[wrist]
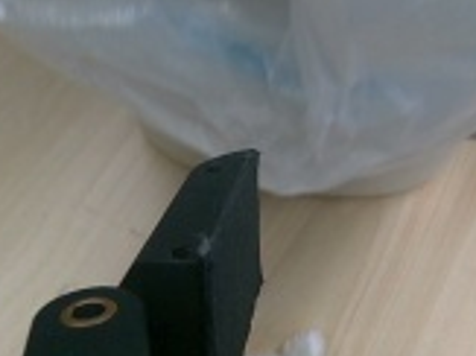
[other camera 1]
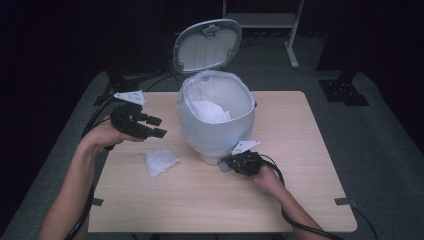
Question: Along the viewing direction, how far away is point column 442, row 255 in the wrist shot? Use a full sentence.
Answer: The estimated depth of point column 442, row 255 in the wrist shot from the camera is 0.310 metres.

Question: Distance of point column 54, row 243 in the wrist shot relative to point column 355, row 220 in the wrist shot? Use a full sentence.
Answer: The distance from point column 355, row 220 in the wrist shot to point column 54, row 243 in the wrist shot is 0.147 metres.

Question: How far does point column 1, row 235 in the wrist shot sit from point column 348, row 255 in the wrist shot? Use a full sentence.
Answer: Point column 348, row 255 in the wrist shot and point column 1, row 235 in the wrist shot sit about 0.168 metres from each other.

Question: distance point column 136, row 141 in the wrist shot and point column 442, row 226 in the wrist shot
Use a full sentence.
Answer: Point column 136, row 141 in the wrist shot and point column 442, row 226 in the wrist shot are 0.167 metres apart.

